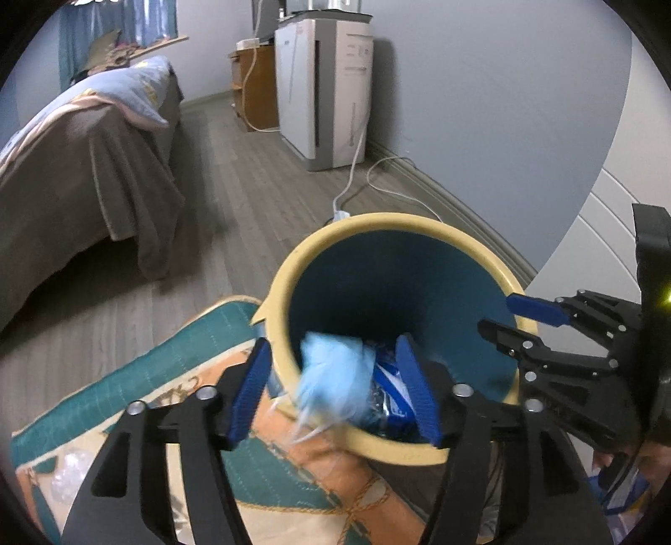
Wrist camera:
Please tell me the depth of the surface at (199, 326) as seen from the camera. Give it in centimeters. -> 21.4 centimeters
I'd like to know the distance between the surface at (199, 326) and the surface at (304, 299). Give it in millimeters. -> 105 millimeters
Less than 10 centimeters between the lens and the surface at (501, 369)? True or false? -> false
